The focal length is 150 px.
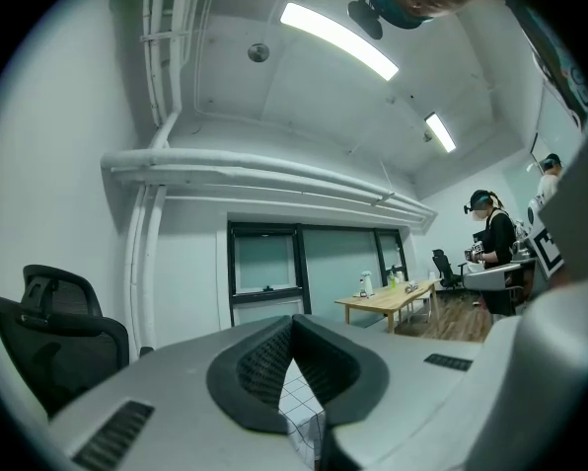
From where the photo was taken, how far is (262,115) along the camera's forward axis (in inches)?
71.01

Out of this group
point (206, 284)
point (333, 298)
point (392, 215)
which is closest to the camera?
point (206, 284)

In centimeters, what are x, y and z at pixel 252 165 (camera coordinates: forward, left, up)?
(111.3, 33.7, 56.8)

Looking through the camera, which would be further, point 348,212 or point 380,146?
point 380,146

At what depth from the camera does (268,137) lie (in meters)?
1.798

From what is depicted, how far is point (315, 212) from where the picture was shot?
6.193 ft

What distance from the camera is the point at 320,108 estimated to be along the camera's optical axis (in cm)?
180.4

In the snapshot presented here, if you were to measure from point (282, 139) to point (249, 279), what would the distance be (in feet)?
6.343

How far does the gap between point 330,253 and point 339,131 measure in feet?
6.875

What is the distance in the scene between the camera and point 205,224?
131.6 centimetres

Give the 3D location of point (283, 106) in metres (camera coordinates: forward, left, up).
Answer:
(1.724, 0.141, 1.840)

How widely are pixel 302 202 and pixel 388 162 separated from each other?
282.8 centimetres

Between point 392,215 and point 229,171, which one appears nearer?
point 229,171

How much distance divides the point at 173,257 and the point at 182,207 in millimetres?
494

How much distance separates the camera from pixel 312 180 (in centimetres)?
154.0

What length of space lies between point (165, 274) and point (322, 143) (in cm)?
276.6

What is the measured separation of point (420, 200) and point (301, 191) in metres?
4.081

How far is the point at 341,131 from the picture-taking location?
7.362 ft

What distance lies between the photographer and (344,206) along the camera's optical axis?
2.116m

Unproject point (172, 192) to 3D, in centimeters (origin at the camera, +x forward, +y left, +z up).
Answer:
(123.9, 124.7, 45.3)

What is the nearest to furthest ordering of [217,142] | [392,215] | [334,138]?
[217,142] → [334,138] → [392,215]

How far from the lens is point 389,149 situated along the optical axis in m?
2.649

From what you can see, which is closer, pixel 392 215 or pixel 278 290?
pixel 278 290
